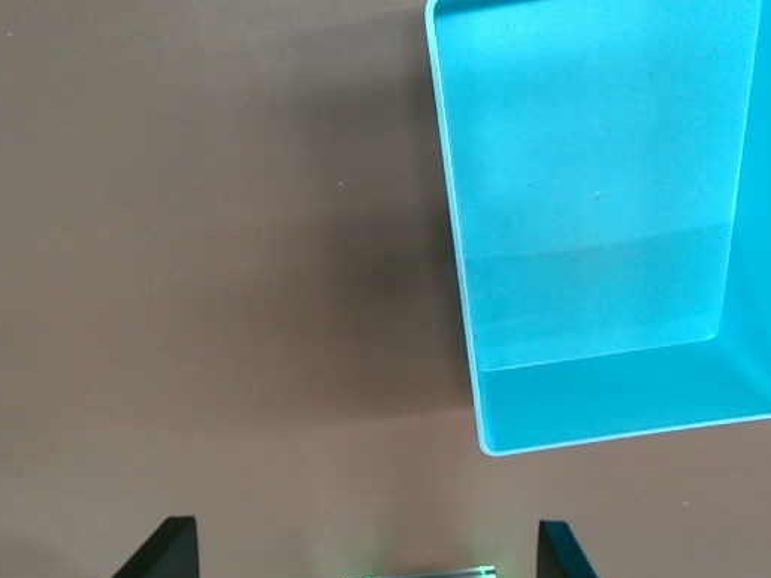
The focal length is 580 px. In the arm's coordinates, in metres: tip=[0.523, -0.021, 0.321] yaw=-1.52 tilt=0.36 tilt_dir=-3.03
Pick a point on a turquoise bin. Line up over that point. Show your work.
Turquoise bin: pixel (649, 121)
Where the gripper would land: (382, 210)
Offset right in the picture ≈ 0.197 m
Offset up in the picture ≈ 0.065 m
Picture right, in the arm's axes = (cos(yaw), sin(yaw)) = (cos(-1.52), sin(-1.52)) = (0.051, -0.999)
Picture up, in the arm's axes = (-sin(yaw), cos(yaw)) = (0.999, 0.051)
Move = offset right * picture right + offset up * picture up = 0.197 * (0.051, -0.999) + 0.065 * (0.999, 0.051) = (0.075, -0.193) m
Goal = tip + move = (0.523, -0.021) + (0.075, -0.193) = (0.598, -0.214) m
Distance to move = sqrt(0.075^2 + (-0.193)^2) = 0.207 m
Lined up to begin with (within 0.02 m)? 0.207 >= 0.02, so no
